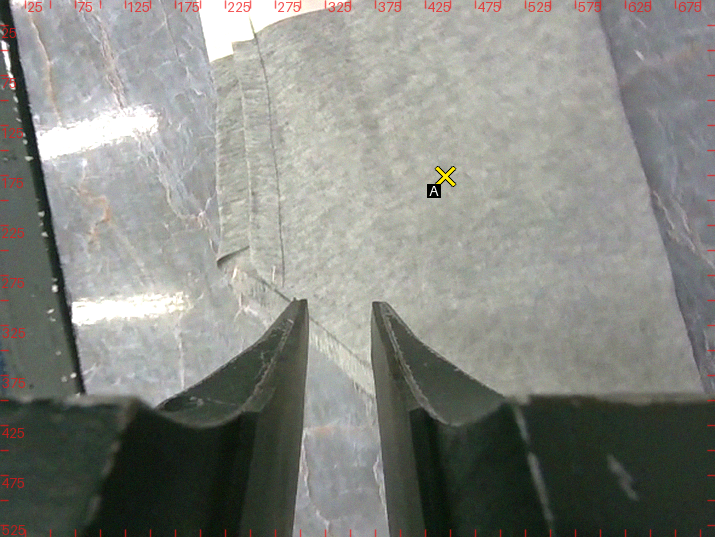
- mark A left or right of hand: right
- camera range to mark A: 20cm
